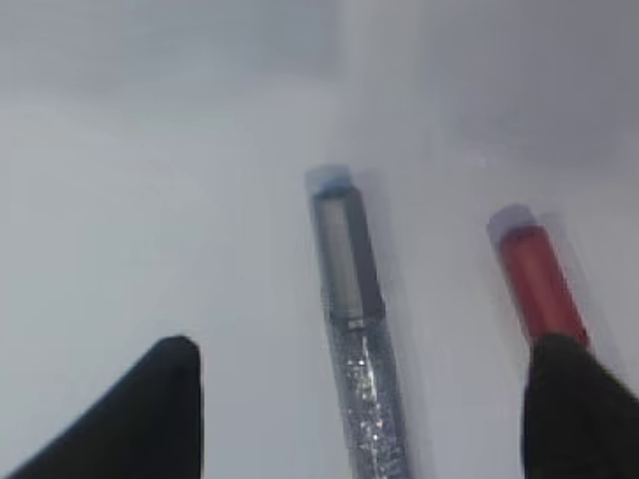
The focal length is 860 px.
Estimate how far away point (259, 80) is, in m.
0.20
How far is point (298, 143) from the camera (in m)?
0.21
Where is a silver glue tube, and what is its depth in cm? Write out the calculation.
Position in the image: (370, 407)
Edge pixels: (342, 408), (398, 398)
Apparent span = sqrt((398 - 342)^2 + (408 - 398)^2) = 57 px
Real span: about 1.4 cm
Depth = focal length * real span / apparent span = 860 * 1.4 / 57 = 21.1 cm
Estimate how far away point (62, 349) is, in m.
0.21
